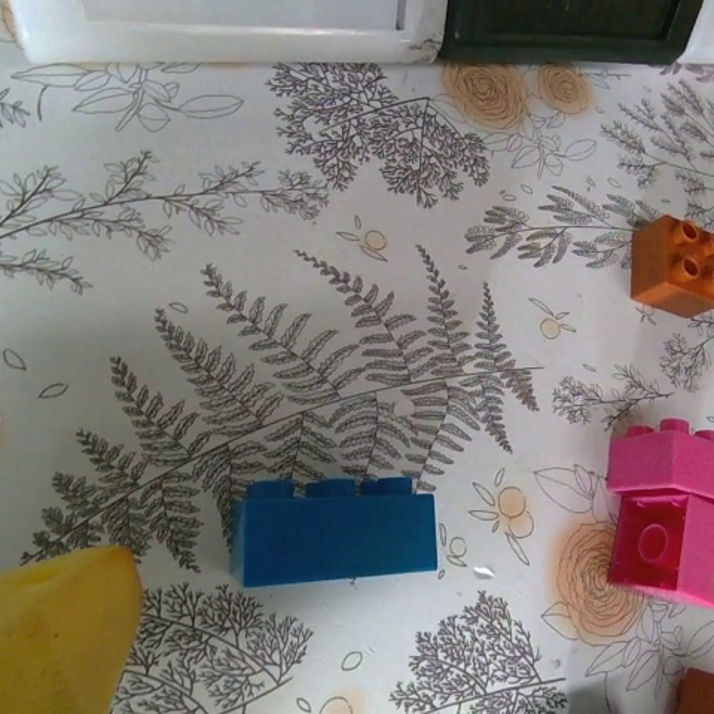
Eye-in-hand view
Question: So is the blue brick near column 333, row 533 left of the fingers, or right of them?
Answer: left

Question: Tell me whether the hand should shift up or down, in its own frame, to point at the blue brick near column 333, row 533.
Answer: down

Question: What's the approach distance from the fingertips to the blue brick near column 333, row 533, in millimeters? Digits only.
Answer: 37

